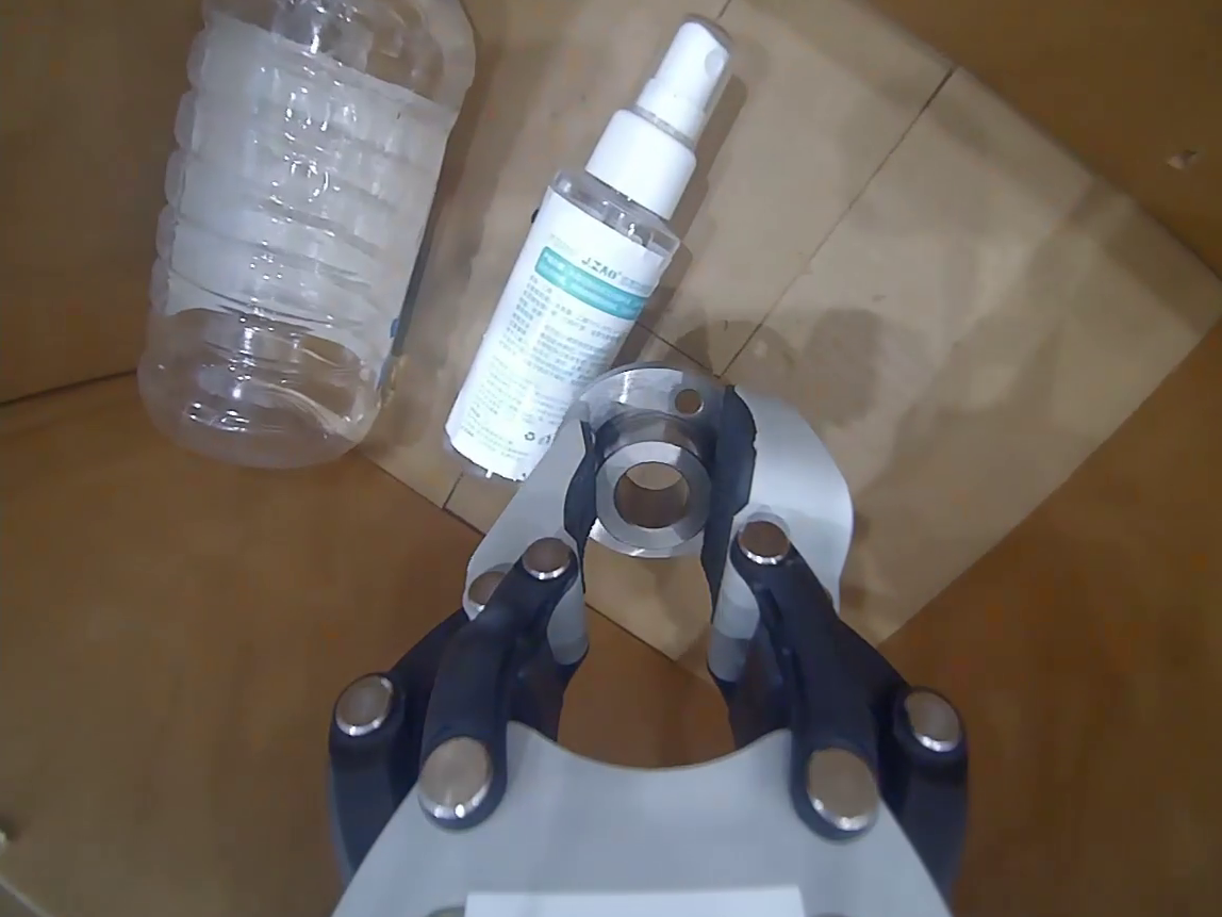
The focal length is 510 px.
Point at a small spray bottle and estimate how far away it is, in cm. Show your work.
Position in the image: (600, 246)
Edges: (537, 215), (658, 281)
Apparent size = sqrt((658 - 537)^2 + (281 - 215)^2) = 138 px
Real size ≈ 3.6 cm
Depth = focal length * real size / apparent size = 510 * 3.6 / 138 = 13.3 cm
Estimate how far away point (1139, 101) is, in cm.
9.4
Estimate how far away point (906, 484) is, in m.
0.171
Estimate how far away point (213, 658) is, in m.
0.128
